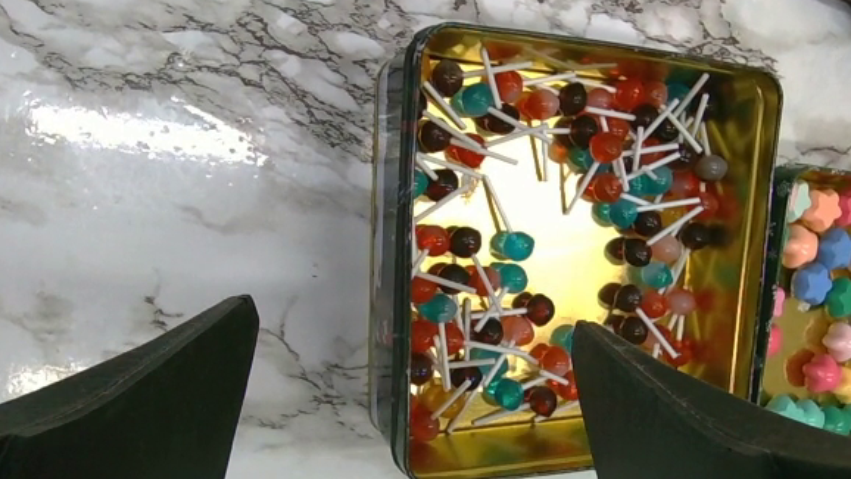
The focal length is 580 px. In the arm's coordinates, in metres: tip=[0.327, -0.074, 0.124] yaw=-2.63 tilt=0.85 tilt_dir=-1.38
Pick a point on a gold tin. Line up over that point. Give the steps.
Gold tin: pixel (569, 268)
Going straight down, the gripper lands at: (334, 289)
Error right in the picture ≈ 0.115 m
Error up in the picture ≈ 0.004 m
Picture right, in the arm's axes = (cos(yaw), sin(yaw)) = (cos(-2.63), sin(-2.63)) = (-0.872, -0.490)
Picture up, in the arm's axes = (-sin(yaw), cos(yaw)) = (0.490, -0.872)
Move = error right * picture right + error up * picture up = 0.115 * (-0.872, -0.490) + 0.004 * (0.490, -0.872) = (-0.098, -0.060) m
Goal = tip + move = (0.327, -0.074) + (-0.098, -0.060) = (0.229, -0.134) m
Distance to move = sqrt((-0.098)^2 + (-0.060)^2) = 0.115 m
Already lined up (within 0.02 m)? 0.115 >= 0.02, so no
